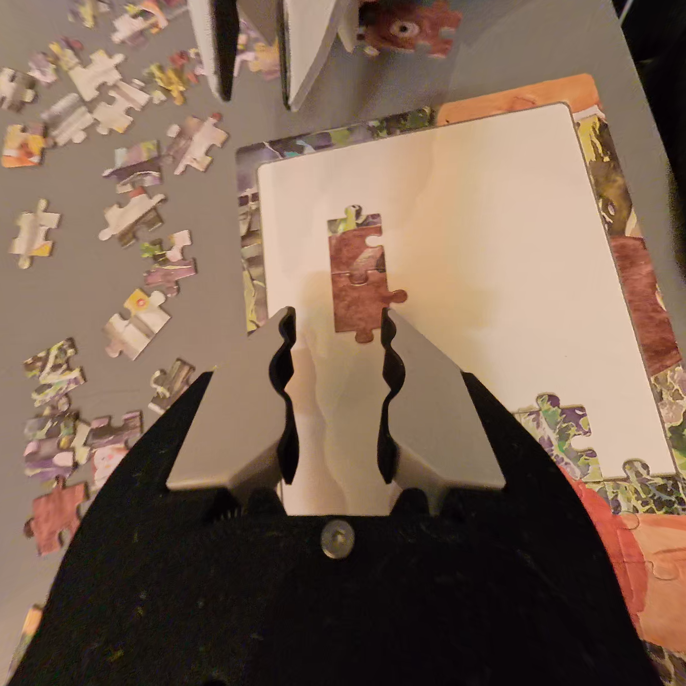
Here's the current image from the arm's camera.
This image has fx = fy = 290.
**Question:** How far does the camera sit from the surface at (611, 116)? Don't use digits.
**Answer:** sixteen centimetres

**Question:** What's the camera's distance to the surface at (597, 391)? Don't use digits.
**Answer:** fourteen centimetres

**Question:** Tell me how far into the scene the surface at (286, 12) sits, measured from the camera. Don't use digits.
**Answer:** nine centimetres

